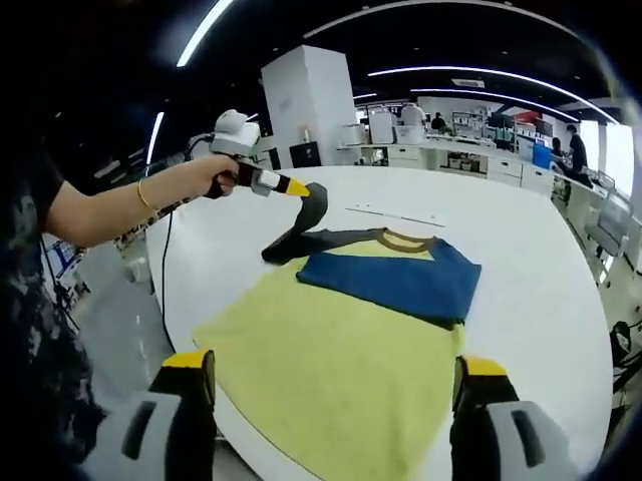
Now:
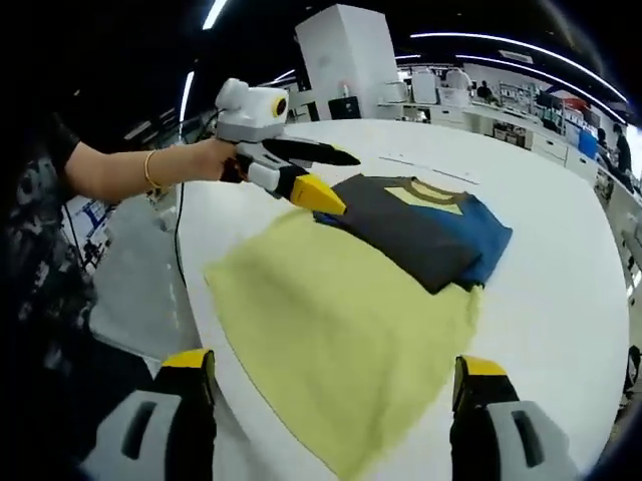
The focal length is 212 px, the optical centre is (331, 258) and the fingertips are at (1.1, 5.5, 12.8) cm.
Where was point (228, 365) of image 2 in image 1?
[231, 418]
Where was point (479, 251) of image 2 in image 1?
[454, 291]
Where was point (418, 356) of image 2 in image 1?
[419, 390]
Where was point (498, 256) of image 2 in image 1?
[471, 293]
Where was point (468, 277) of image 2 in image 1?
[448, 316]
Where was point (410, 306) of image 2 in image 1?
[403, 346]
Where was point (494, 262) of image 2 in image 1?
[468, 299]
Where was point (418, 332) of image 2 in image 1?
[414, 369]
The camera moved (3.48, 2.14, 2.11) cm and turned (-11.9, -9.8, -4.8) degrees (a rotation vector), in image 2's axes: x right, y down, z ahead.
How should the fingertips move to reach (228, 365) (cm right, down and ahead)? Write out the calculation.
Same point in image 1: (231, 418)
Lens distortion: too large to triangulate
Estimated depth: about 20.1 cm
Right of the camera: about -11.9 cm
Down from the camera: about 12.4 cm
From the fingertips = (right, down, depth) - fingertips = (-11.9, 12.4, 20.1) - (1.1, 5.5, 12.8) = (-13.0, 6.9, 7.3) cm
Is that point where the fingertips would close? no
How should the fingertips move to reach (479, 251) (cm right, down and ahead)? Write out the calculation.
Same point in image 1: (454, 291)
Lens distortion: too large to triangulate
Estimated depth: about 23.0 cm
Right of the camera: about 19.6 cm
Down from the camera: about -0.9 cm
From the fingertips = (right, down, depth) - fingertips = (19.6, -0.9, 23.0) - (1.1, 5.5, 12.8) = (18.5, -6.4, 10.2) cm
Is that point where the fingertips would close? no
